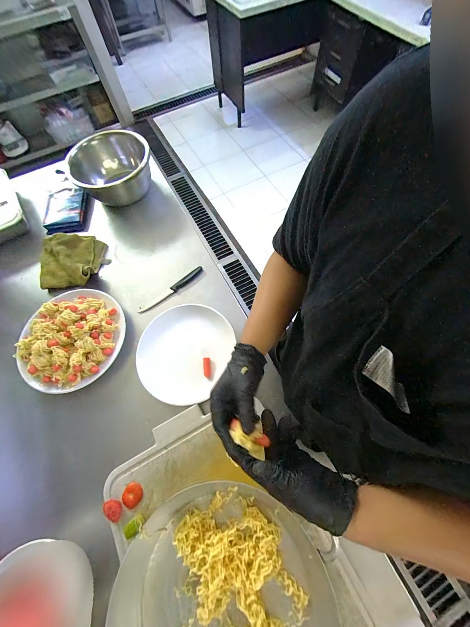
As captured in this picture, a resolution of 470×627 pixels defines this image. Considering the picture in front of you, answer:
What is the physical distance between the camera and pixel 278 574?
1.222ft

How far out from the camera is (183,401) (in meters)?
0.499

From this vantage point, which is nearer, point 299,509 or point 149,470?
point 299,509

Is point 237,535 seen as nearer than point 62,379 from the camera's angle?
Yes

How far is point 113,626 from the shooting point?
340 millimetres

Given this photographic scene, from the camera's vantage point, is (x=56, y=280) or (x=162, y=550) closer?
(x=162, y=550)

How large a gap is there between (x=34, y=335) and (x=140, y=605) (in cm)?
54.8

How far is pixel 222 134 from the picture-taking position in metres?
2.103

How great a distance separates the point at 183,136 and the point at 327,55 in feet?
4.386

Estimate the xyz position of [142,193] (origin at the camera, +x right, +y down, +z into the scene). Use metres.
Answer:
(-0.314, -0.407, 0.782)

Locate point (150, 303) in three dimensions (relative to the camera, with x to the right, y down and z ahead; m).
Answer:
(-0.230, -0.027, 0.626)

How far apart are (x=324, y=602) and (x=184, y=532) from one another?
10.10 inches

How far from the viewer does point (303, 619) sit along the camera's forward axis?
352mm

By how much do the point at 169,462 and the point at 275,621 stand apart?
28.1cm

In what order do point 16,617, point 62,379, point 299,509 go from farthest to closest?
point 62,379, point 16,617, point 299,509

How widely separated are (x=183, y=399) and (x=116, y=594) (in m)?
0.290

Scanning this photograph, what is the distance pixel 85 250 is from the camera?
70.2 cm

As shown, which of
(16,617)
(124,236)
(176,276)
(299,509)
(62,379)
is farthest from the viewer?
(124,236)

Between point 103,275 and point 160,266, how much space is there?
0.543ft

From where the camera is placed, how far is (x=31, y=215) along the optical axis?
74.6cm

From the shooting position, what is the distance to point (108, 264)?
26.84 inches

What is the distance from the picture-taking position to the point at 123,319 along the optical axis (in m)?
0.597

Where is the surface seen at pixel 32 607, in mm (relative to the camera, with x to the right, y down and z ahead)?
(-312, 453, 356)
